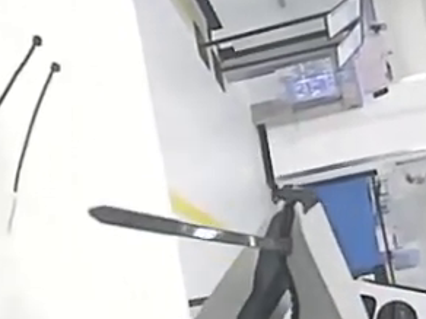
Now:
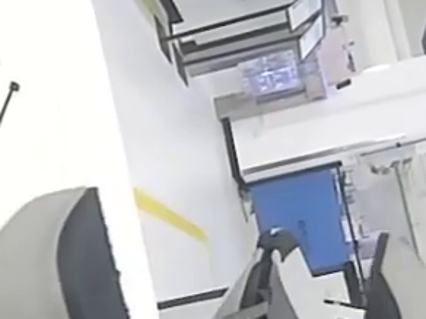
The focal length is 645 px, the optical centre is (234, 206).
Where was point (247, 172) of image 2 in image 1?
[281, 179]
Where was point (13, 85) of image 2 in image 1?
[55, 65]
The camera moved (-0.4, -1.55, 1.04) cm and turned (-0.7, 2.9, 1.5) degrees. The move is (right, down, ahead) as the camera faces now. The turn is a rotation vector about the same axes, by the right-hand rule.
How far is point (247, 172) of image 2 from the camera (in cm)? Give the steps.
Match in image 1: (281, 179)
Lens distortion: small
Corrected for the turn = (281, 179) rotated by (0.7, -2.9, -1.5) degrees = (247, 170)
Shift in y = 170 - 172 = -2 px, too small to triangulate
Estimated depth ≈ 323.9 cm
